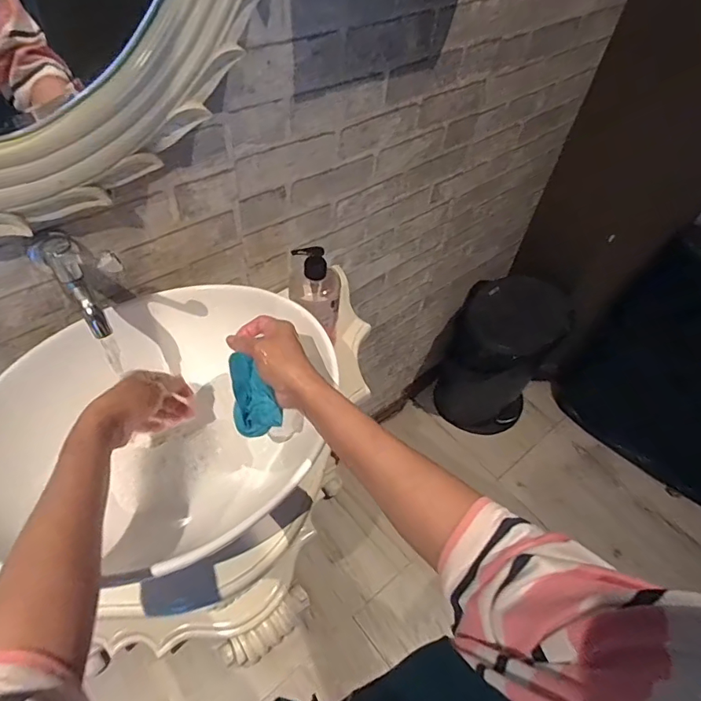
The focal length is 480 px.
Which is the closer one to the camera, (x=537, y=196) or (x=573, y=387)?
(x=537, y=196)

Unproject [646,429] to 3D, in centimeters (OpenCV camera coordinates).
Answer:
(98.6, 26.3, 159.4)

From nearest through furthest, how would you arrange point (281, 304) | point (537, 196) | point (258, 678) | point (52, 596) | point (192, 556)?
point (52, 596) → point (192, 556) → point (281, 304) → point (258, 678) → point (537, 196)

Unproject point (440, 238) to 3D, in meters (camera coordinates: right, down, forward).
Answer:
(0.203, -0.252, 1.077)

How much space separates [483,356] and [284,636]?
0.860 m

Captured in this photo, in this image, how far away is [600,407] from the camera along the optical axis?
1.692 m

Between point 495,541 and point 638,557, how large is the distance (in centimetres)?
126.9

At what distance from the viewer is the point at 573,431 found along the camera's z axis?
5.014 ft

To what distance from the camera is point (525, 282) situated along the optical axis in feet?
4.376

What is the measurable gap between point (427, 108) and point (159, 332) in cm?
53.4

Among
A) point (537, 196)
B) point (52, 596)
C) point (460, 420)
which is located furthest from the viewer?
point (460, 420)

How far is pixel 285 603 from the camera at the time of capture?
1.144 metres

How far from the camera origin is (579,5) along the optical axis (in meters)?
0.943

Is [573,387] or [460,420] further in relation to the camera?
[573,387]

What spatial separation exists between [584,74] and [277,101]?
2.976 ft

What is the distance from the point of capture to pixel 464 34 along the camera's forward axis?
2.378ft

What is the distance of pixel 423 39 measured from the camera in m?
0.670

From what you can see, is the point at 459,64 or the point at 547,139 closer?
the point at 459,64

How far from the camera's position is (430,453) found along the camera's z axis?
1536 millimetres

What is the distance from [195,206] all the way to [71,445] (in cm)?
33.0

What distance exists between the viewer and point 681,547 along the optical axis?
1354 mm

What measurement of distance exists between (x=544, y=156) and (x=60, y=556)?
1278 millimetres

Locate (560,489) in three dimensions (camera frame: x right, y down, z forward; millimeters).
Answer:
(640, 425, 1457)
